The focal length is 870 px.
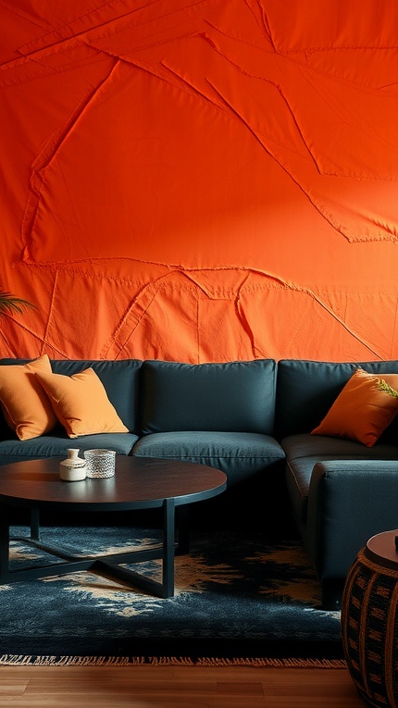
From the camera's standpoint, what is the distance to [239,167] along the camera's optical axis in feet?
15.2

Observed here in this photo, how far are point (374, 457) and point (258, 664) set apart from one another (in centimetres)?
136

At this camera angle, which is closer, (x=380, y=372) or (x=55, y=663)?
(x=55, y=663)

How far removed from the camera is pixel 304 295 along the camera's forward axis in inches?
183

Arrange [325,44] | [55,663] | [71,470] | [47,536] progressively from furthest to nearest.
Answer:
[325,44], [47,536], [71,470], [55,663]

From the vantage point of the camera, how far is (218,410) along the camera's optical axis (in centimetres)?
436

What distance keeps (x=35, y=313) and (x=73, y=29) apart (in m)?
1.54

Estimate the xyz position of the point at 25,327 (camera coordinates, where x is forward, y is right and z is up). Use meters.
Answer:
(4.69, -0.94, 0.15)

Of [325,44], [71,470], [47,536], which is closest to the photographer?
[71,470]

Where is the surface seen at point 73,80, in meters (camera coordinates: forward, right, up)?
(4.62, -0.68, 1.47)

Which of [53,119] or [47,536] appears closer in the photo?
[47,536]

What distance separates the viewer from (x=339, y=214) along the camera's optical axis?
4620 millimetres

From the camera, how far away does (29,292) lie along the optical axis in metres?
4.68

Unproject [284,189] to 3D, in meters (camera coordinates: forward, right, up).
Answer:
(4.64, 0.46, 0.88)

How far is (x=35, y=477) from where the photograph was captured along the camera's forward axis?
327cm

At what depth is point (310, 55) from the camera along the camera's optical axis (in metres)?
4.59

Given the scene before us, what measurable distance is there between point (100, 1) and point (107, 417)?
2229mm

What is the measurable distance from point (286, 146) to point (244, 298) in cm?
85

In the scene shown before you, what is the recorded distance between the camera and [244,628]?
109 inches

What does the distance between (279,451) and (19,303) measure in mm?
1681

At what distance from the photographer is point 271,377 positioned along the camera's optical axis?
4439 mm

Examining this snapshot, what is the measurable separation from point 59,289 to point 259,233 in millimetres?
1117

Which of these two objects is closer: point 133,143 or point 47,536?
point 47,536
